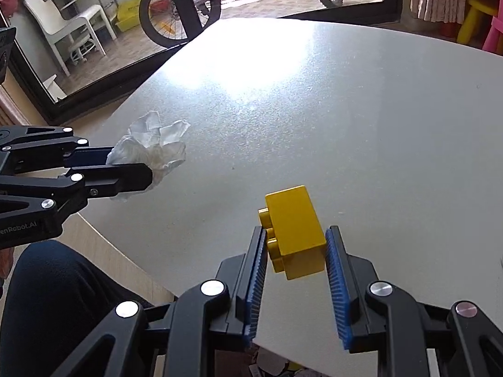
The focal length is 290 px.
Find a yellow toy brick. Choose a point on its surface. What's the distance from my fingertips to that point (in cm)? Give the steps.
Where the fingertips would meet: pixel (296, 244), depth ≈ 12.9 cm
Yellow toy brick: pixel (294, 231), depth ≈ 11.3 cm
Forward = object depth - fingertip depth = 11.3 - 12.9 = -1.6 cm
Right of the fingertips ≈ -0.1 cm
Down from the fingertips ≈ -1.0 cm
Straight-line distance = √(forward² + right² + down²) = √((-1.6)² + (-0.1)² + (-1.0)²) = 1.9 cm
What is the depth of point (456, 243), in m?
0.226
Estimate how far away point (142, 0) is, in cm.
125.7
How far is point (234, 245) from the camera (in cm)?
26.3
